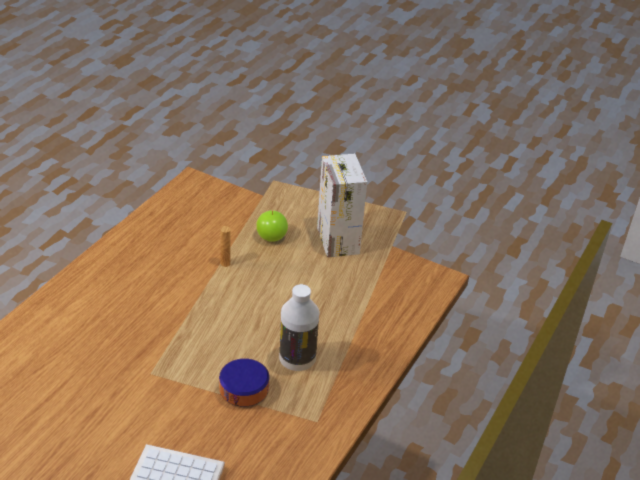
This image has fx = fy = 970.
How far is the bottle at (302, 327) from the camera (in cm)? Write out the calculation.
Real size ~ 6.1 cm
Opposite edges: (281, 327), (317, 328)
Apparent size = sqrt((317 - 281)**2 + (328 - 327)**2) = 36 px
Distance = focal length * real size / apparent size = 970 * 6.1 / 36 = 164.4 cm
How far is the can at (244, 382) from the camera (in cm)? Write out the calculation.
Real size ~ 8.2 cm
Opposite edges: (219, 382), (268, 382)
Apparent size = 268 - 219 = 49 px
Distance = focal length * real size / apparent size = 970 * 8.2 / 49 = 162.3 cm
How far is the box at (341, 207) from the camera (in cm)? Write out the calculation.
Real size ~ 20.2 cm
Opposite edges: (338, 255), (345, 154)
Apparent size = sqrt((345 - 338)**2 + (255 - 154)**2) = 101 px
Distance = focal length * real size / apparent size = 970 * 20.2 / 101 = 194.0 cm
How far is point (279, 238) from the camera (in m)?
1.946
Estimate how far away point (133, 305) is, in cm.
180.0
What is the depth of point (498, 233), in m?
3.093
